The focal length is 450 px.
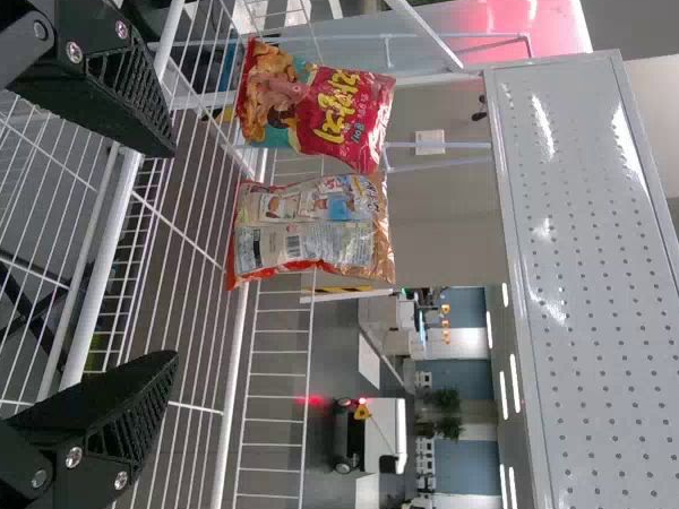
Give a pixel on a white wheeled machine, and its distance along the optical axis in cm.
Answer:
(384, 436), 438.1 cm

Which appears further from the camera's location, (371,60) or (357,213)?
(371,60)

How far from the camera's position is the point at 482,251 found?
1926mm

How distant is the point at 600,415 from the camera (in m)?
0.454

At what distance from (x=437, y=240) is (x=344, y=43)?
0.904 m

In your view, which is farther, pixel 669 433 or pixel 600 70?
pixel 600 70

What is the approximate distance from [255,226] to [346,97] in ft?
0.736

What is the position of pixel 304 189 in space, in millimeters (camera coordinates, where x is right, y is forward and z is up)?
(-44, 576, 84)

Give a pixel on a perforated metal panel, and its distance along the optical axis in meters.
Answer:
(591, 277), 0.512 meters

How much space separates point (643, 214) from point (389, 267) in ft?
1.029

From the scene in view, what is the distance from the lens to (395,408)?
14.662 ft

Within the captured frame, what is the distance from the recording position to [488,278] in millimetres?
2175

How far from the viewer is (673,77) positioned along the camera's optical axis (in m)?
1.696

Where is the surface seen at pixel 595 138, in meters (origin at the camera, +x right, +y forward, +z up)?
(0.341, 0.582, 0.155)

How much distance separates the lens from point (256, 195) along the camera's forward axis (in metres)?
0.577

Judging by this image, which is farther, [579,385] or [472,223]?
[472,223]

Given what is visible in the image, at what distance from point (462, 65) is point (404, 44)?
1285 millimetres

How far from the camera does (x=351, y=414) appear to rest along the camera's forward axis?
15.023 feet

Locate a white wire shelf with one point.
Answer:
[190,322]

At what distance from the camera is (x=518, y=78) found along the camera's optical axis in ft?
2.117
